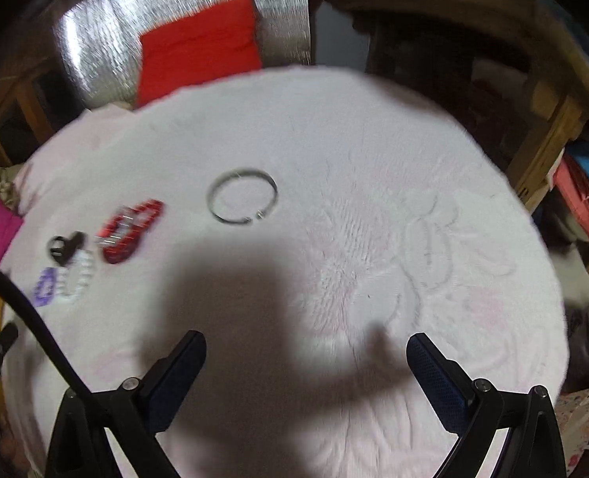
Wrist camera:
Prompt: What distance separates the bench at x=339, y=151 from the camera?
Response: Its depth is about 23.6 cm.

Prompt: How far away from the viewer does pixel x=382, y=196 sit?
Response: Roughly 19.4 cm.

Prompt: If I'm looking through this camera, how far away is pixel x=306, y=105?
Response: I'd say 31.3 cm.

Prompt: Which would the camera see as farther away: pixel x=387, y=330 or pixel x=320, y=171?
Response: Pixel x=320, y=171, I'd say.

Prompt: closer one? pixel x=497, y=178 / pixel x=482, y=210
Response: That would be pixel x=482, y=210.

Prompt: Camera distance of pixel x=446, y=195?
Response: I'd estimate 19.5 cm.

